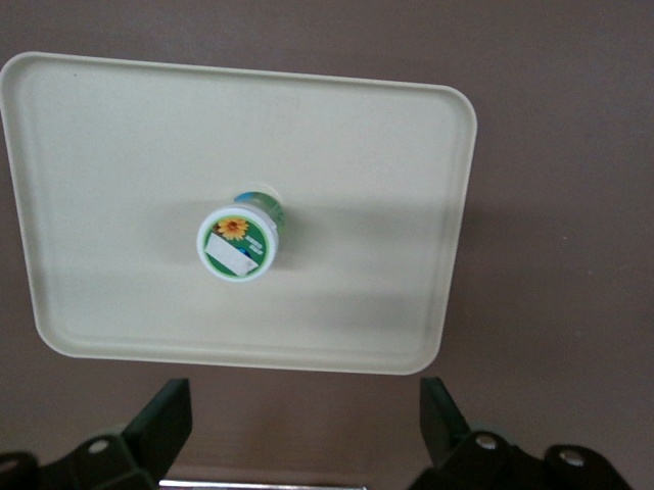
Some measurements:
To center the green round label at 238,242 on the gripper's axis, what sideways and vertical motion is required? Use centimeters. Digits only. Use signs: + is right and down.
-5.5, -4.0
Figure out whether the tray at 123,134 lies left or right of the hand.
left
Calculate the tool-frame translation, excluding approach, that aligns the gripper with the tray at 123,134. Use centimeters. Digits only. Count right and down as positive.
-16.6, -12.4
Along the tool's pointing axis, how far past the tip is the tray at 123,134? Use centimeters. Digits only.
19.0
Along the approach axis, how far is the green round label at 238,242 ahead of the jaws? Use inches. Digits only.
4.8
